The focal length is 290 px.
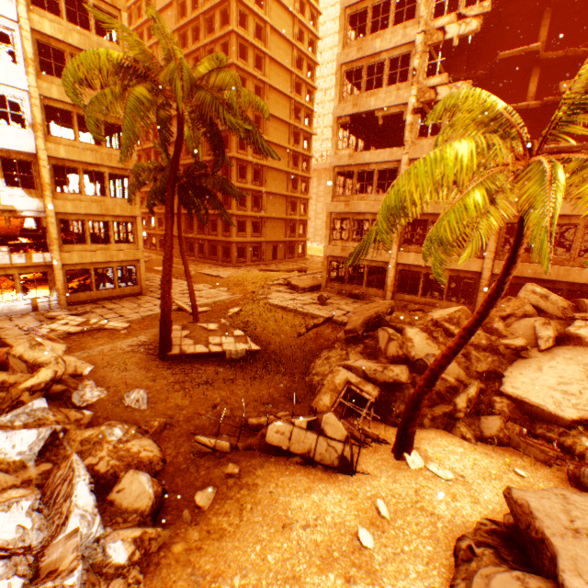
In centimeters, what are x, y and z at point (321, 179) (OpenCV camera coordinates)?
(655, -2762, 7100)

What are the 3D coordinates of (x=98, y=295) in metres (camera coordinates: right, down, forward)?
(-12.98, 0.09, 19.55)

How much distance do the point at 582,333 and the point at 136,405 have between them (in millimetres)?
15020

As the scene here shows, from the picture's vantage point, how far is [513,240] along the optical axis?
6.08m

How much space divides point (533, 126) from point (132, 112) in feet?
80.9

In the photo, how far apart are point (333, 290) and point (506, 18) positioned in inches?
805

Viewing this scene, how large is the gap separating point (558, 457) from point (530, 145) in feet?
24.3

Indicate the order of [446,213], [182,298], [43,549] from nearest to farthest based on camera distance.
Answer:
[43,549]
[446,213]
[182,298]

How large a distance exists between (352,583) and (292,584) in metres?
0.81

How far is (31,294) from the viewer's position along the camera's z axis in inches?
771

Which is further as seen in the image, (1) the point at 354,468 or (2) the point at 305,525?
(1) the point at 354,468

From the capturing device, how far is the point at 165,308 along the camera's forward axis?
450 inches

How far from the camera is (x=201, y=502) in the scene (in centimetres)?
545

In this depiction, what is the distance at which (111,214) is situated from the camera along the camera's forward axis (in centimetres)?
1920

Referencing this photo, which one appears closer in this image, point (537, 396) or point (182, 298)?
point (537, 396)

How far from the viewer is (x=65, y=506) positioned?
4535 mm

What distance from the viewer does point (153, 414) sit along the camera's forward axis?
26.6 ft

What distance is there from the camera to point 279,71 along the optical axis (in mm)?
36188

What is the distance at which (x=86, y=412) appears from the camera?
771cm

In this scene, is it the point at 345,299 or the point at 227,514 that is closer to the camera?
the point at 227,514

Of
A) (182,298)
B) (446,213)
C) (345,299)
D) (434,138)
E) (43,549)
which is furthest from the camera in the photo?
(182,298)

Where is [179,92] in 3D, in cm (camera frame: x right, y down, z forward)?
(-312, -551, 803)

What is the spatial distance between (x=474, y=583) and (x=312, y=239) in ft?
241
